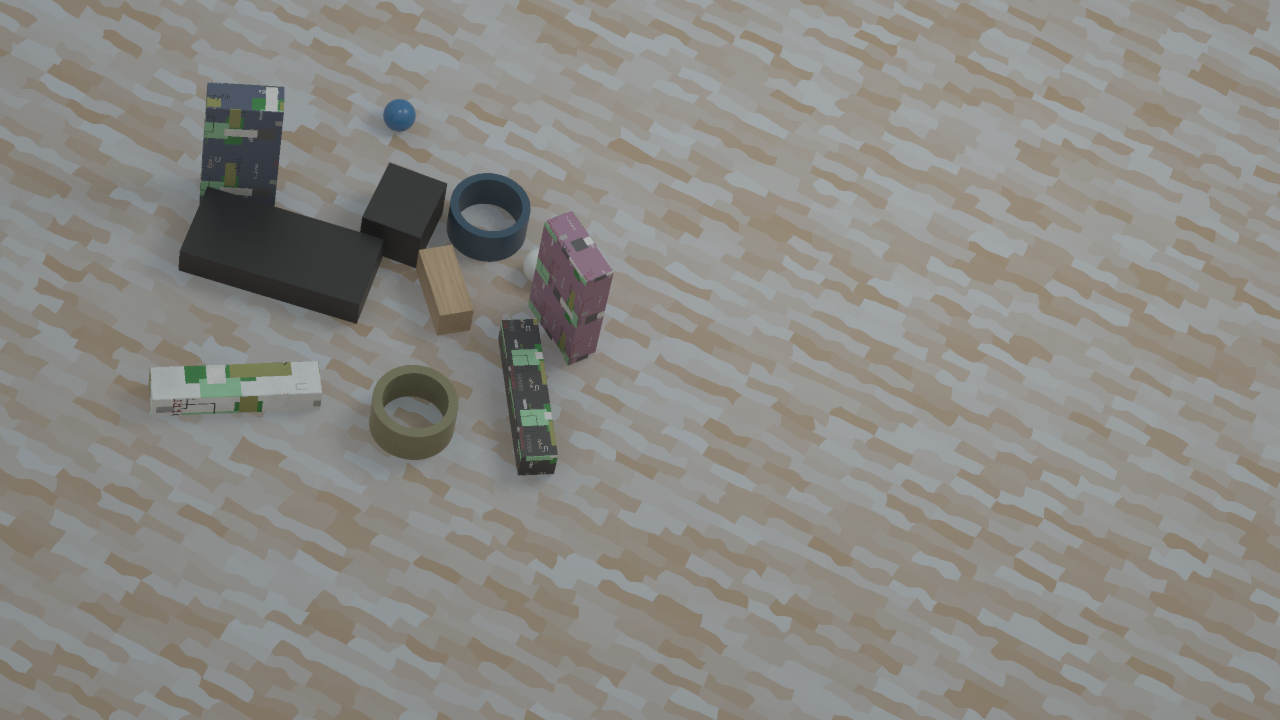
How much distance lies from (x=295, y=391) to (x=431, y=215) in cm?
28.6

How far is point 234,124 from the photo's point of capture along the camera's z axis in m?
4.318

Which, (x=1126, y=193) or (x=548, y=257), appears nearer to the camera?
(x=548, y=257)

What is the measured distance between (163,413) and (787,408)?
725 millimetres

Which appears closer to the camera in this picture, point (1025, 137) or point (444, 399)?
point (444, 399)

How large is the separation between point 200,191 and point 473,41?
428 mm

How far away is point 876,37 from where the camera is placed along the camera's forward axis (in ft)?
15.537

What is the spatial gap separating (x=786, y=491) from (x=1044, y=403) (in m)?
0.348

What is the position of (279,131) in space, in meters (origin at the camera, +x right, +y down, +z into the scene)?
(-0.416, -0.263, 4.331)

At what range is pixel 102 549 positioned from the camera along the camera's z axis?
415.8 cm

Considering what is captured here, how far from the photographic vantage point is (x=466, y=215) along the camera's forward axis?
4488 millimetres

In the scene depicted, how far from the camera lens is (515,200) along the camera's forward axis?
14.664 ft

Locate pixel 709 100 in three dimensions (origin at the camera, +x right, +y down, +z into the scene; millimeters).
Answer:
(86, -321, 4640)

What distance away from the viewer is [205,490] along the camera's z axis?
13.843 feet

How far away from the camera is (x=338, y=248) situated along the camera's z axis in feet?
14.385

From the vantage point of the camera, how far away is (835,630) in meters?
4.231
